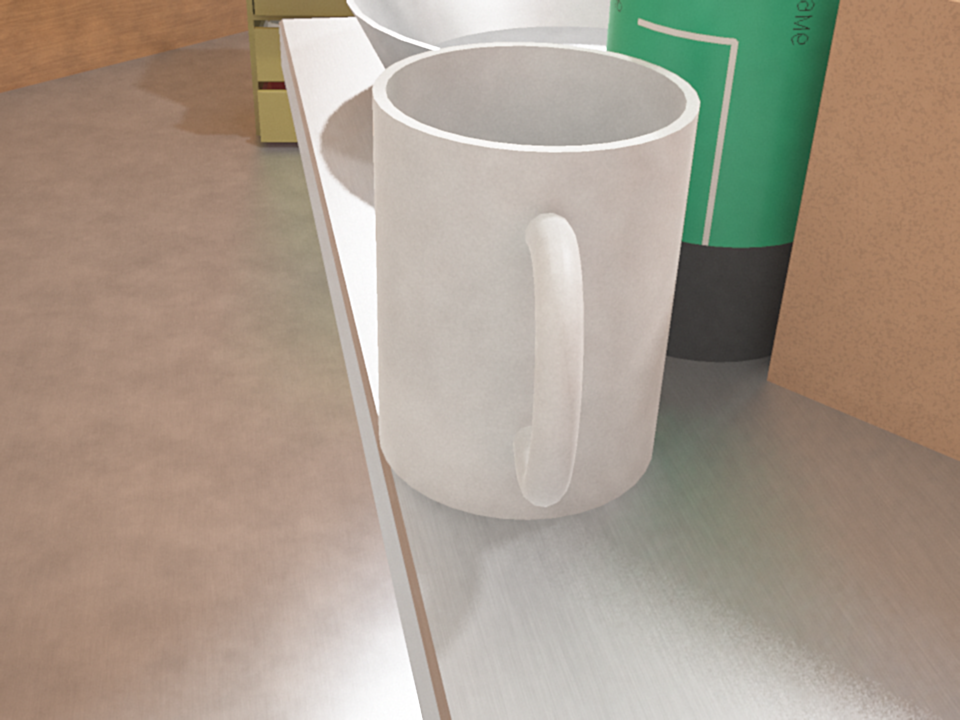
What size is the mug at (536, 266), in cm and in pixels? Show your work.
True span ≈ 12.4 cm
Edge pixels: (536, 43), (536, 518)
Apparent span = 518 - 43 = 475 px
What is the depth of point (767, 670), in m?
0.25
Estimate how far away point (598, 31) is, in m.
0.65
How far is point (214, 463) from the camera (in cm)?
140.4
